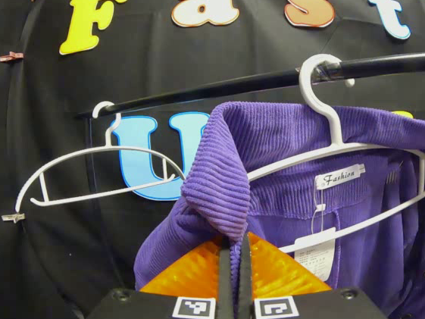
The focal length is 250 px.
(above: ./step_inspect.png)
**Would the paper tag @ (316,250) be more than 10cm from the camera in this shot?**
Yep.

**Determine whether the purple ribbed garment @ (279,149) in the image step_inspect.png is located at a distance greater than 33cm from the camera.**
Nope.

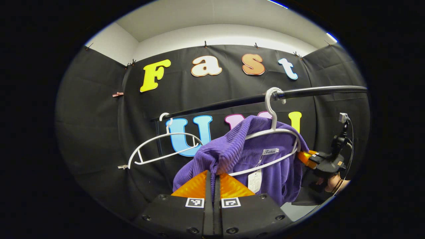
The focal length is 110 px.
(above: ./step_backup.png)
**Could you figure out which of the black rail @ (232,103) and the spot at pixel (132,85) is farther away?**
spot at pixel (132,85)

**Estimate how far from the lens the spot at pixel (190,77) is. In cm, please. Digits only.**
73.4

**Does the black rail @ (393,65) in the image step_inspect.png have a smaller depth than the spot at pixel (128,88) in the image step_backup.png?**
Yep.

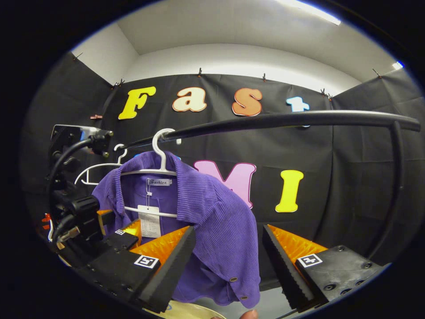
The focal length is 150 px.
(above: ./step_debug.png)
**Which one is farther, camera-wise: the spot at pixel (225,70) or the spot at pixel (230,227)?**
spot at pixel (225,70)

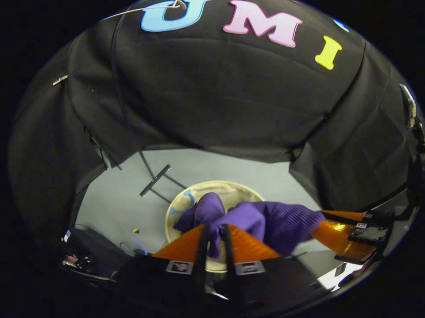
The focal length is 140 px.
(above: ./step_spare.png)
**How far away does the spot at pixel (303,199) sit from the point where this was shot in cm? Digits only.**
103.1

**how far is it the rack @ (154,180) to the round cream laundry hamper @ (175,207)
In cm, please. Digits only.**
58.3

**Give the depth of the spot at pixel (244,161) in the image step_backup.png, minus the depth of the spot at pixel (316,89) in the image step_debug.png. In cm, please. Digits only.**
-73.5

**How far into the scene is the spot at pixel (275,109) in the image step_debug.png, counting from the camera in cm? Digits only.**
81.7

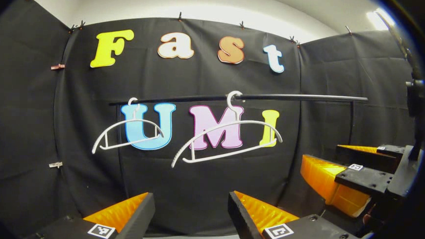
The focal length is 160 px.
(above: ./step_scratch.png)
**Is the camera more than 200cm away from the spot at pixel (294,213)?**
Nope.

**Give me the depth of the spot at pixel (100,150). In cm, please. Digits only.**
79.2

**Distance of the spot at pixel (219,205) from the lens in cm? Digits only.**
95.4

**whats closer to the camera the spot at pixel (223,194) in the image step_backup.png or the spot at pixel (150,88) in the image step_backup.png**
spot at pixel (223,194) in the image step_backup.png

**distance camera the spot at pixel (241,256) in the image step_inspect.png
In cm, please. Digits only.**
12.0

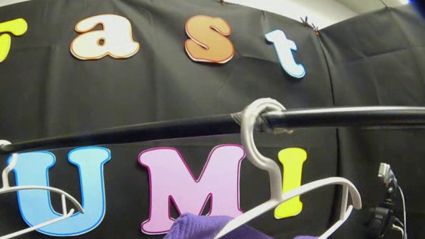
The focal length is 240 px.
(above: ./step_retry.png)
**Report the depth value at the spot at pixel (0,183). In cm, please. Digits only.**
45.1

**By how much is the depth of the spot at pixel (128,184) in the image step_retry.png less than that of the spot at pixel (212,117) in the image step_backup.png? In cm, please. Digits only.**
9.7

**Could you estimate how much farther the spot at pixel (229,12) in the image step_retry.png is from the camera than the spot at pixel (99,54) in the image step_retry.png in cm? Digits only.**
31.3

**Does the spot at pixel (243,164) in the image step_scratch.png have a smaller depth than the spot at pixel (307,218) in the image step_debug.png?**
Nope.

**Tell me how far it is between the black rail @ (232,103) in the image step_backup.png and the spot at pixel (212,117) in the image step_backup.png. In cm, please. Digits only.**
47.4

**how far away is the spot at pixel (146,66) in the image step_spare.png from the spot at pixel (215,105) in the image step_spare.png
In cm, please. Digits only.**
39.7

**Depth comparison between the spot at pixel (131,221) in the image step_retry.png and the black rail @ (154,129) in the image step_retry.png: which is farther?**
spot at pixel (131,221) in the image step_retry.png

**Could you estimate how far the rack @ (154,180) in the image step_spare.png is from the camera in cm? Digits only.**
89.9

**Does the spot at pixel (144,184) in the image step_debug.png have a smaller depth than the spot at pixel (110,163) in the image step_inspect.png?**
Yep.

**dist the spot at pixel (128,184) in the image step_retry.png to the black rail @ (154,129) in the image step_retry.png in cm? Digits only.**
47.0

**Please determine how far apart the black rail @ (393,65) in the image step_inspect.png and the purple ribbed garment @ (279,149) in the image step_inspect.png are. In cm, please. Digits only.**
12.9

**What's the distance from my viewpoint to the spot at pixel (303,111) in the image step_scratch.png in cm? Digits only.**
113.5

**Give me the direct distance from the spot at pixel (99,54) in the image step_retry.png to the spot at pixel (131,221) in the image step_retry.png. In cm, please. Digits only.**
63.0

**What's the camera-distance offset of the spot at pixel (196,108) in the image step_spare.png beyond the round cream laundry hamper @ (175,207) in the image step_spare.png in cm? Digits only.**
24.8

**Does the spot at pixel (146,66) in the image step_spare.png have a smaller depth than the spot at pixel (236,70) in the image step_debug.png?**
Yep.

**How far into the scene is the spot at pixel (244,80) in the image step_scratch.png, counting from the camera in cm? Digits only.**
105.2

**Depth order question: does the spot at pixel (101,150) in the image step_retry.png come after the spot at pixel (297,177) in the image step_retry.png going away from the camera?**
Nope.

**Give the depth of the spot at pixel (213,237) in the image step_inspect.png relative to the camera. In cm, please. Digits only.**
14.2

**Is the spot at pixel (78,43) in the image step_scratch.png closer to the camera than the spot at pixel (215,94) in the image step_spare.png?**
Nope.

